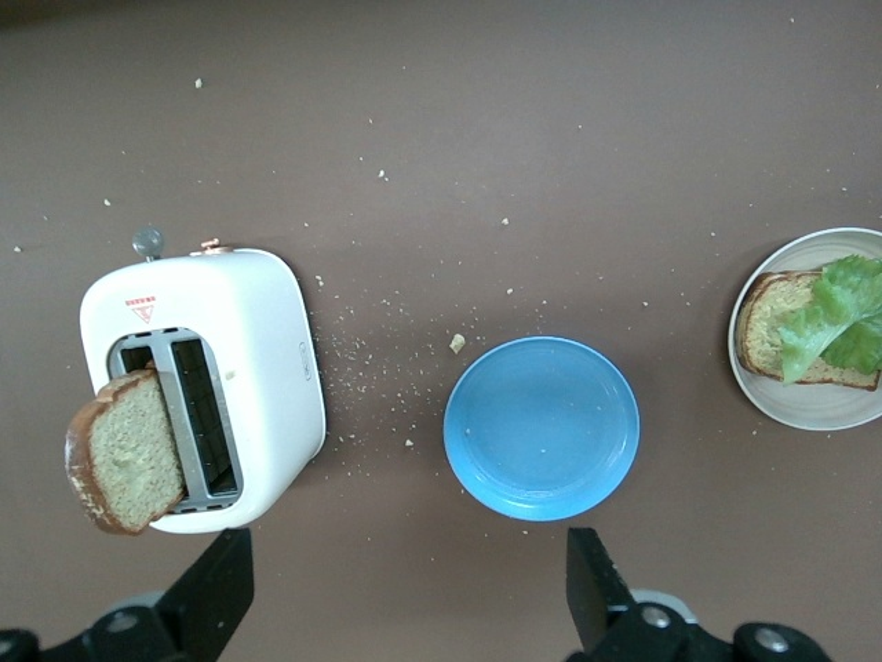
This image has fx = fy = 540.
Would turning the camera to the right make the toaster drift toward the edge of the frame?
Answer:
Yes
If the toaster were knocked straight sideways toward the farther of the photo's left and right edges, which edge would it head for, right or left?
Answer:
Right
